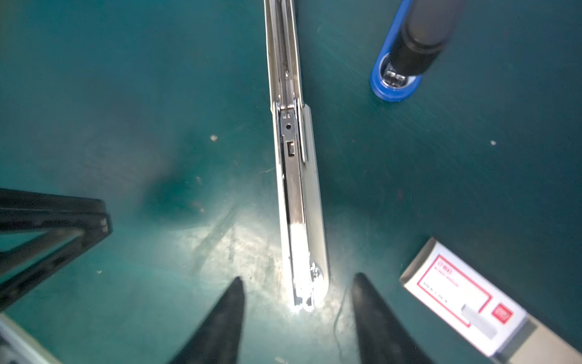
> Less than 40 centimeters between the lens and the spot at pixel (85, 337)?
Yes.
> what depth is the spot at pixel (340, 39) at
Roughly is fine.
17 centimeters.
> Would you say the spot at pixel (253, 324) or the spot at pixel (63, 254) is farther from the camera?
The spot at pixel (253, 324).
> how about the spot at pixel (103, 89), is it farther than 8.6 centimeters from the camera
Yes.
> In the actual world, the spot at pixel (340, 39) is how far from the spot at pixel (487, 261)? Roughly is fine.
20 centimeters.
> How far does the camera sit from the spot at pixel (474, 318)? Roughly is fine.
15 centimeters.
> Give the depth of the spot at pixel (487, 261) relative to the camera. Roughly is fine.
16 centimeters.
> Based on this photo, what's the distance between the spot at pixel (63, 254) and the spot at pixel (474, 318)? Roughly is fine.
27 centimeters.
